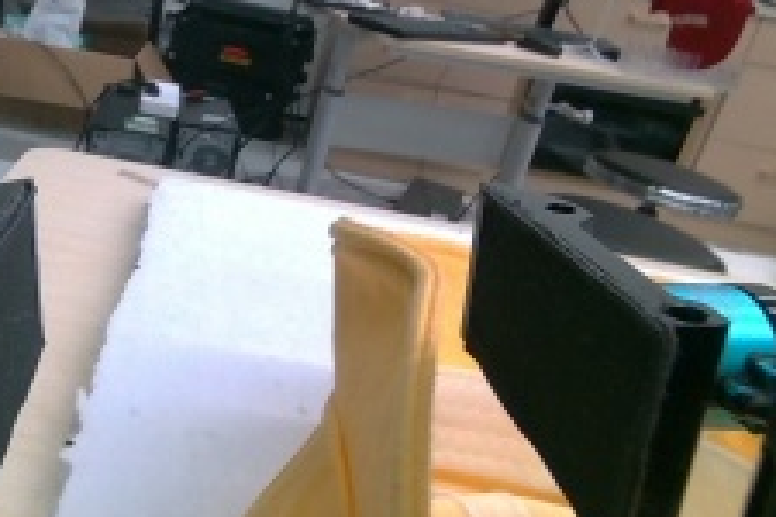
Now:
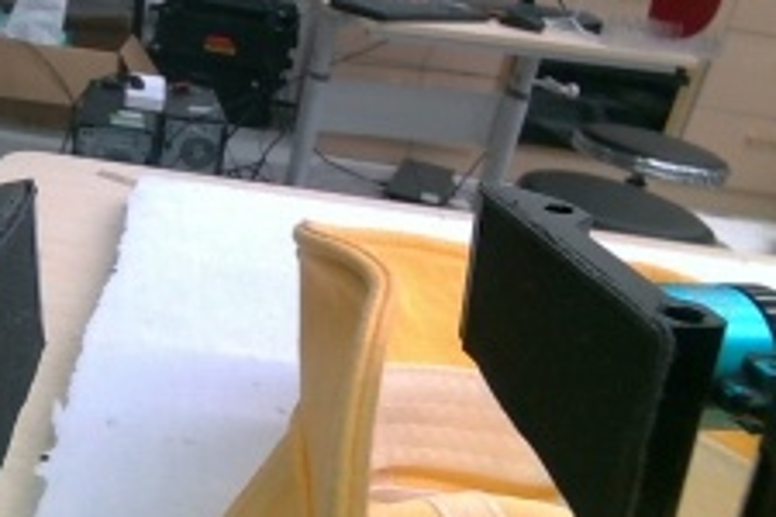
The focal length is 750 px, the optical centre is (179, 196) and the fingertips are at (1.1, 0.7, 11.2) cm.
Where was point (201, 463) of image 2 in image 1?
[225, 456]
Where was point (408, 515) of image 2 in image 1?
[436, 513]
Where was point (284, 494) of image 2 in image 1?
[319, 481]
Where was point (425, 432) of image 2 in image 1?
[449, 434]
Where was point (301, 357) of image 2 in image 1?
[335, 349]
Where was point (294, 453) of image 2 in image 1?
[330, 445]
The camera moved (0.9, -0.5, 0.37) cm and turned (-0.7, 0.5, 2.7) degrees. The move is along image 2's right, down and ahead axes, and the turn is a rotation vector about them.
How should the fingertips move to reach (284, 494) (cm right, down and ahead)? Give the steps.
Same point in image 1: (319, 481)
Lens distortion: small
Corrected for the turn = (319, 481) rotated by (0.7, -0.5, -2.7) degrees = (325, 463)
Disparity in x = 325 - 284 = 41 px
Pixels from centre = 325 - 179 = 146 px
Depth = (focal length * move right - pixels from centre * move ahead) / disparity = (750 * 0.9 - 146 * 0.37) / 41 = (675 - 54.02) / 41 = 620.98 / 41 = 15.1 cm
Right of the camera = (x - centre x) * depth / focal length = (284 - 179) * 15.1 / 750 = 2.1 cm
Down from the camera = (y - centre y) * depth / focal length = (494 - 196) * 15.1 / 750 = 6.0 cm
Offset = (right, down, depth) - fingertips = (2.1, 6.0, 15.1) - (1.1, 0.7, 11.2) = (1.0, 5.3, 3.9) cm
Would the fingertips close on that exact spot? no
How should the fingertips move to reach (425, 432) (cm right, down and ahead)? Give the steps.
Same point in image 1: (449, 434)
Lens distortion: small
Corrected for the turn = (449, 434) rotated by (0.7, -0.5, -2.7) degrees = (451, 411)
Disparity in x = 451 - 425 = 26 px
Pixels from centre = 451 - 179 = 272 px
Depth = (focal length * move right - pixels from centre * move ahead) / disparity = (750 * 0.9 - 272 * 0.37) / 26 = (675 - 100.64) / 26 = 574.36 / 26 = 22.1 cm
Right of the camera = (x - centre x) * depth / focal length = (425 - 179) * 22.1 / 750 = 7.2 cm
Down from the camera = (y - centre y) * depth / focal length = (432 - 196) * 22.1 / 750 = 7.0 cm
Offset = (right, down, depth) - fingertips = (7.2, 7.0, 22.1) - (1.1, 0.7, 11.2) = (6.1, 6.3, 10.9) cm
Would the fingertips close on that exact spot? no
